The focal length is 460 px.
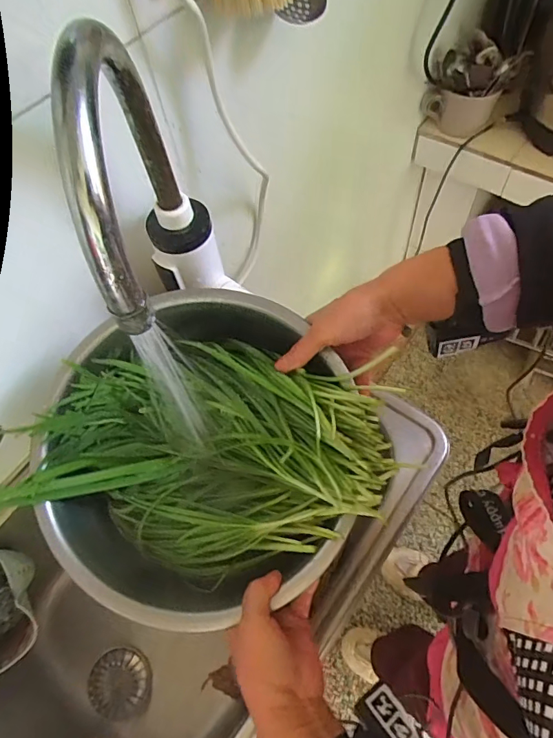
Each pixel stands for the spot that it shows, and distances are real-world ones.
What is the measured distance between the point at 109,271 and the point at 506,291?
28.0 cm

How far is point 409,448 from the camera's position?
501 mm

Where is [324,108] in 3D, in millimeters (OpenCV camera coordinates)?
(116, -625, 1094)

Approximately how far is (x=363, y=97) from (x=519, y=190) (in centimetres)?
42.5

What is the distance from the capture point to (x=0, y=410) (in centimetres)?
47.5

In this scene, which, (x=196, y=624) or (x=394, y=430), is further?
(x=394, y=430)

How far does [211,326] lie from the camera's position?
46.5 cm

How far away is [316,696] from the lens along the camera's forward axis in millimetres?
326

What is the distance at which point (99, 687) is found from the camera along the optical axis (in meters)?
0.546

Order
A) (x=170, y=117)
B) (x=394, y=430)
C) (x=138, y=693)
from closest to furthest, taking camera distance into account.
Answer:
(x=170, y=117) < (x=394, y=430) < (x=138, y=693)

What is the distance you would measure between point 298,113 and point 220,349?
2.939 feet

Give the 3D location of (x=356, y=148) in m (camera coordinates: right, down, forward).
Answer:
(0.213, -0.584, 1.209)

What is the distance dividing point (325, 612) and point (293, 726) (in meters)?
0.134

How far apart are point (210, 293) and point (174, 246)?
0.064 m

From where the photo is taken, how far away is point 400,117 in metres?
1.115

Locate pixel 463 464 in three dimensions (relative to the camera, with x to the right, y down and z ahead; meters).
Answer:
(0.541, 0.277, 1.316)

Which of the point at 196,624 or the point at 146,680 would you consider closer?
the point at 196,624

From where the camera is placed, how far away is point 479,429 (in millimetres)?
1373

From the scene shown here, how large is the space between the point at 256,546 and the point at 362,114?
108.1 cm

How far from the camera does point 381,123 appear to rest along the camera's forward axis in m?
1.137

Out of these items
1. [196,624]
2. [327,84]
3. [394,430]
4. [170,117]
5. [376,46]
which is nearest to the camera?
[196,624]

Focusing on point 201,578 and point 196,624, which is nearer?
point 196,624

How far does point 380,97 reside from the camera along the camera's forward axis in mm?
1065
